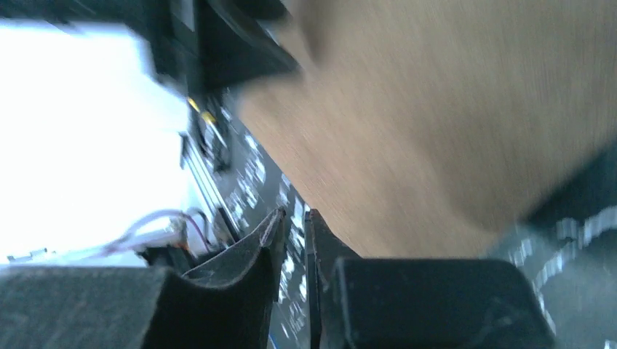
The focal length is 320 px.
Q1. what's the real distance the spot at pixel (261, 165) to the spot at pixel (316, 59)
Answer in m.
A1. They're about 0.157 m apart.

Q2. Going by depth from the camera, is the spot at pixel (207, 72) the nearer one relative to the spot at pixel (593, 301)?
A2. No.

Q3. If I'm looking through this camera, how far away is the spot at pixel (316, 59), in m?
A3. Roughly 0.264 m.

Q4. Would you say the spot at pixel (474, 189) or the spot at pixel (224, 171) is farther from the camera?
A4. the spot at pixel (224, 171)

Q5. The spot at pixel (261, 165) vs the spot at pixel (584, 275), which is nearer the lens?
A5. The spot at pixel (584, 275) is closest.

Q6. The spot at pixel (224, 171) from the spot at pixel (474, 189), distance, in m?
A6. About 0.388 m apart.

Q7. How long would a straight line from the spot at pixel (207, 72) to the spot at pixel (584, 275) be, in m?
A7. Roughly 0.223 m in a straight line.

